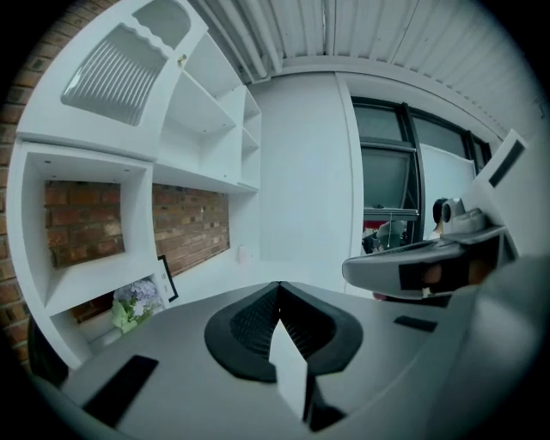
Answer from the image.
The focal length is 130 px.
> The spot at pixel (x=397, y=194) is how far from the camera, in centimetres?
130.7
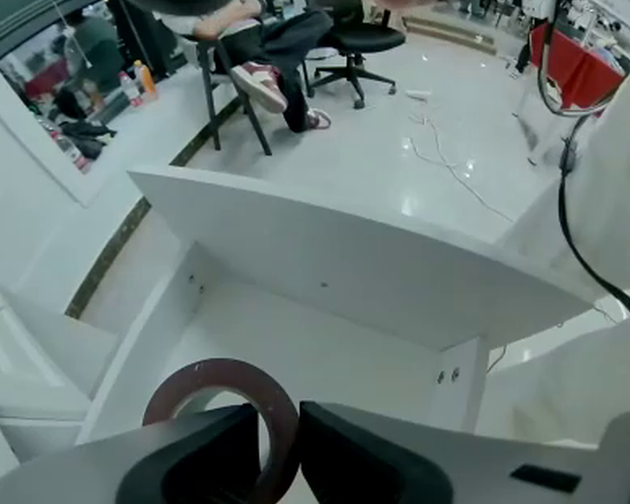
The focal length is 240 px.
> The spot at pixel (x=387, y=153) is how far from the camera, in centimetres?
131.0
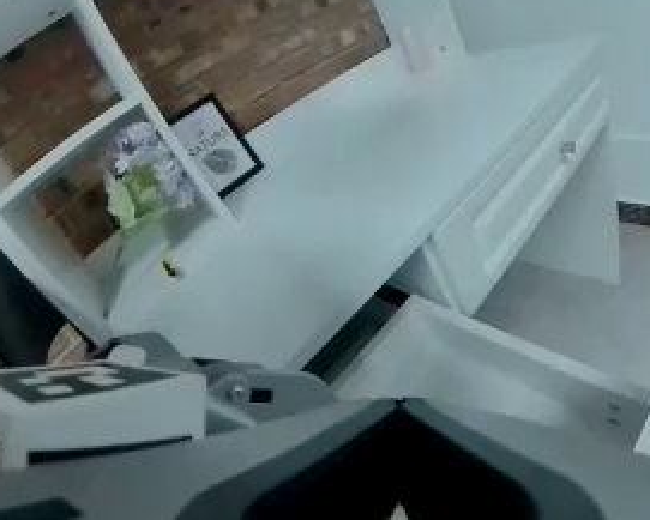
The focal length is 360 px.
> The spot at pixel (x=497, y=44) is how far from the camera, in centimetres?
94.0
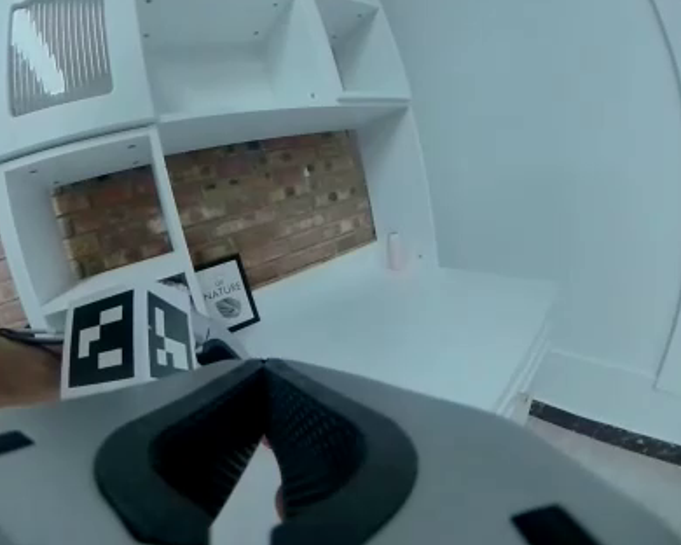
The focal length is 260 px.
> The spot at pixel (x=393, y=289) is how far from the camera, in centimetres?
78.0
